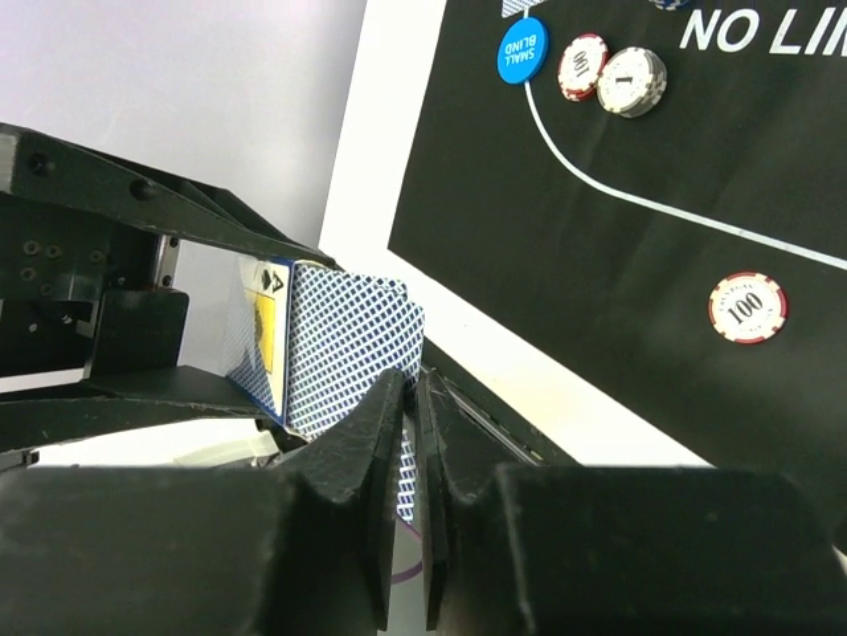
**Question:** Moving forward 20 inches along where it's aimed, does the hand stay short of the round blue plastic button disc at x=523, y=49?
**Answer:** no

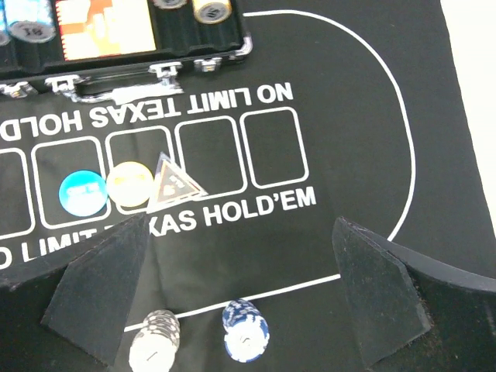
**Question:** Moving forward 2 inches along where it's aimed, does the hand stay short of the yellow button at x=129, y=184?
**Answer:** yes

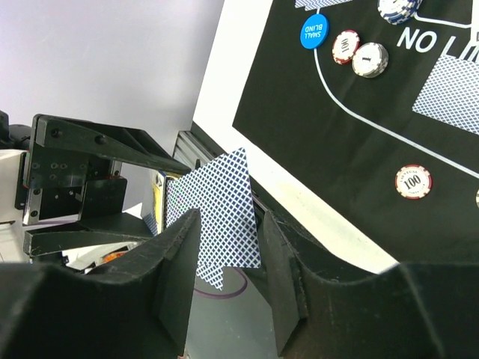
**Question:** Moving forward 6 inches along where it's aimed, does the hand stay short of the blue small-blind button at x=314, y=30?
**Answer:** yes

